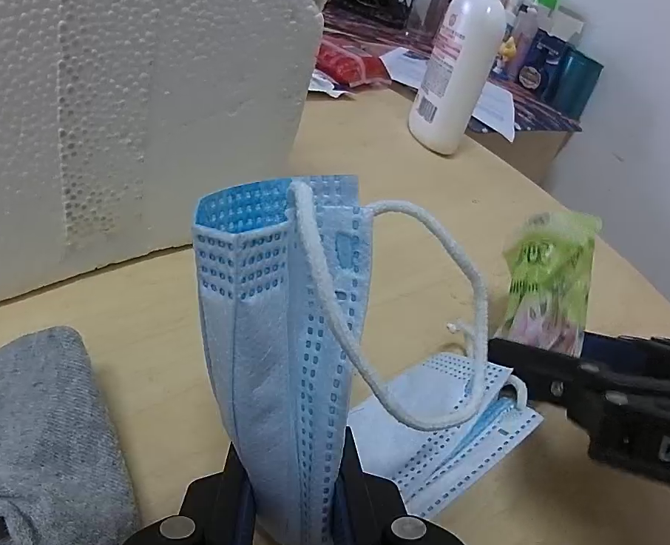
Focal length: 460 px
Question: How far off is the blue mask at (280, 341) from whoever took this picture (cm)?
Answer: 7.2cm.

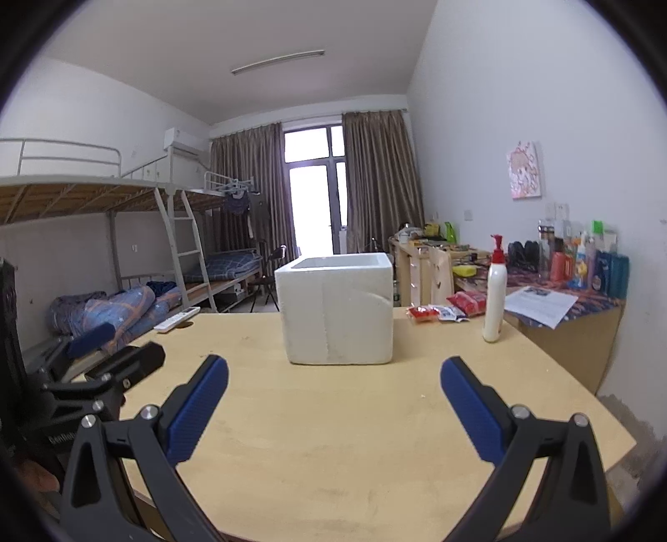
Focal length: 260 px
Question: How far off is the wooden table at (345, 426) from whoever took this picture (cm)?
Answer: 26.4cm.

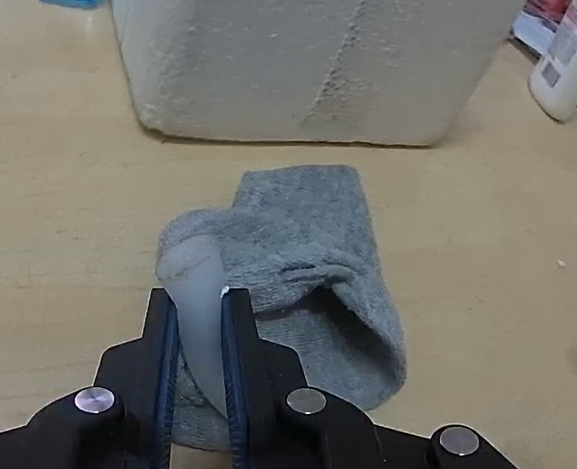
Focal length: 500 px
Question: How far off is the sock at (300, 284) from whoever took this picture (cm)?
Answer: 14.4cm.

